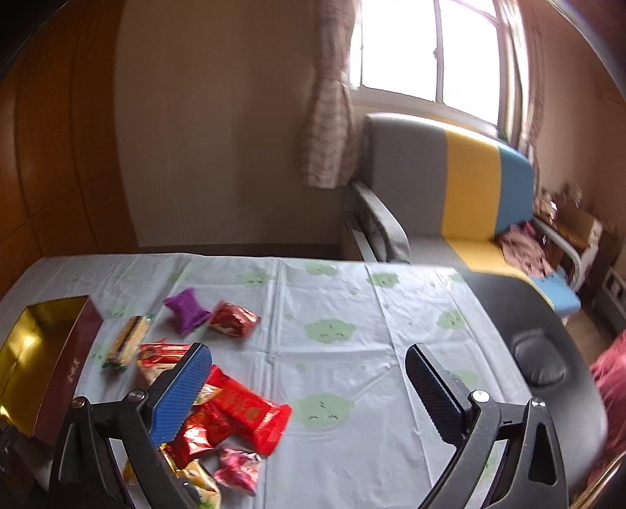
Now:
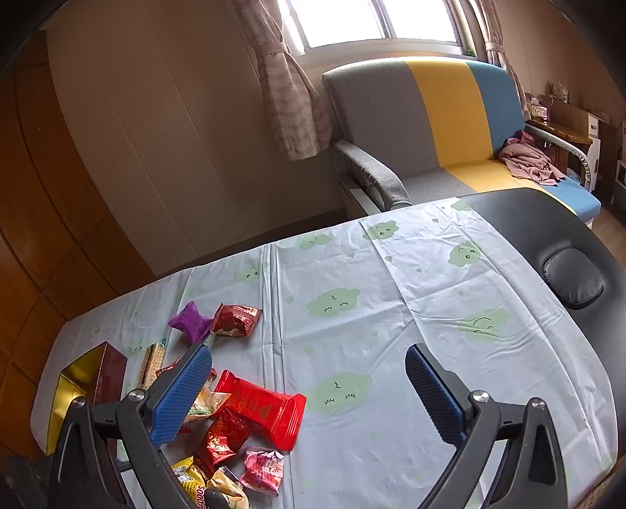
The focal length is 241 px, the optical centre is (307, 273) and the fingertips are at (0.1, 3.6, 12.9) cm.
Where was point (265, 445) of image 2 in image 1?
[243, 445]
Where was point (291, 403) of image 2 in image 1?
[278, 412]
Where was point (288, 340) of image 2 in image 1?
[282, 352]
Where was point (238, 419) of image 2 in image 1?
[222, 415]
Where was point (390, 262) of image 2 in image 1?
[386, 310]
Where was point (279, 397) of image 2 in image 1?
[267, 403]
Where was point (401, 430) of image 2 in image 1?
[374, 454]
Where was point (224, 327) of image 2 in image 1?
[221, 323]
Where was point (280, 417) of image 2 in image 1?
[265, 422]
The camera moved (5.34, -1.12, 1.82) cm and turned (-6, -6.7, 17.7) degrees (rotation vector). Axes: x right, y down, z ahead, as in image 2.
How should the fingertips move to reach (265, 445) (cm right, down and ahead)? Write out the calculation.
Match in image 1: (243, 445)
Lens distortion: too large to triangulate
Estimated depth ≈ 19.3 cm
Right of the camera ≈ -4.2 cm
Down from the camera ≈ 17.2 cm
Offset = (right, down, depth) - fingertips = (-4.2, 17.2, 19.3) - (0.1, 3.6, 12.9) = (-4.3, 13.6, 6.4) cm
Between the fingers? no
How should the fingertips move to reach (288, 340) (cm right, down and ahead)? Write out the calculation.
Match in image 1: (282, 352)
Lens distortion: small
With the camera's turn undone = (282, 352) rotated by (6, 6.7, -17.7) degrees = (331, 325)
Shift in x = 331 - 288 = 43 px
Pixels from centre = 331 - 307 = 24 px
Depth = (focal length × move right - pixels from centre × move ahead) / shift = (241 × 5.34 - 24 × 1.82) / 43 = (1286.94 - 43.68) / 43 = 1243.26 / 43 = 28.9 cm
Right of the camera ≈ -2.4 cm
Down from the camera ≈ 8.2 cm
Offset = (right, down, depth) - fingertips = (-2.4, 8.2, 28.9) - (0.1, 3.6, 12.9) = (-2.5, 4.6, 16.0) cm
Between the fingers? no
